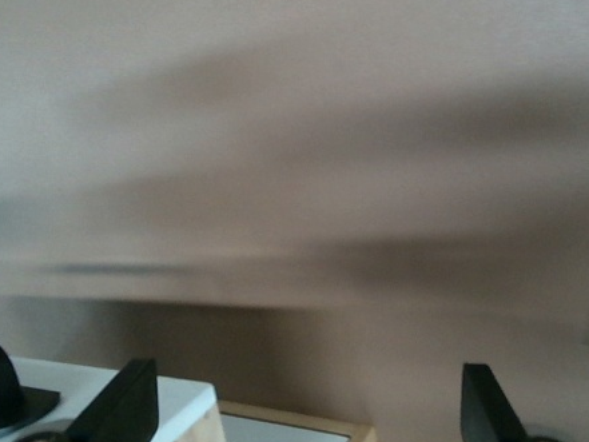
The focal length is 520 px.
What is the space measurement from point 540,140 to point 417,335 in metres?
0.135

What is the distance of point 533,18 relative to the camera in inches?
8.72

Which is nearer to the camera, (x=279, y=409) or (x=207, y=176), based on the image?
(x=207, y=176)

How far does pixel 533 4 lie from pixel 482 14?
23 mm

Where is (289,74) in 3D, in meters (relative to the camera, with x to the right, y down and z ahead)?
(-0.003, -0.085, 0.294)

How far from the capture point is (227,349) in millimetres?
389

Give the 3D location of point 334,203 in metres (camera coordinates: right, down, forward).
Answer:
(0.024, -0.010, 0.306)

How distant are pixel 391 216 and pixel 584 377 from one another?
0.432ft

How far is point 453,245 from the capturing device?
0.276 m

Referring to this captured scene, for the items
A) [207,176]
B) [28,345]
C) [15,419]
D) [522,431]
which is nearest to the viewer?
[522,431]

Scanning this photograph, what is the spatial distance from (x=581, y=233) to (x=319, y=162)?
0.478 ft

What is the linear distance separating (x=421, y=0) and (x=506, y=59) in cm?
5.2

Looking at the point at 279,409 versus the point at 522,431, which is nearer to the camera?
the point at 522,431

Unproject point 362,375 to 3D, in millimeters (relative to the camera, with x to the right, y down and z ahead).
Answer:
(44, 99, 335)

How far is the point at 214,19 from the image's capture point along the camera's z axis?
0.308 meters

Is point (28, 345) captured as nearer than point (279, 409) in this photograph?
No

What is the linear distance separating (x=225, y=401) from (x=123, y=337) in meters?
0.104

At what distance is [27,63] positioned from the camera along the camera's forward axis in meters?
0.402

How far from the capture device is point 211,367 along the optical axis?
404mm

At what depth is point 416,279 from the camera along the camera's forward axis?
295 mm

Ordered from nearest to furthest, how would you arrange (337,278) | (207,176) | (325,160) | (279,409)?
(325,160) → (337,278) → (207,176) → (279,409)

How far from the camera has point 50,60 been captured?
38.9 cm

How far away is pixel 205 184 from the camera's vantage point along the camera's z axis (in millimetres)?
351
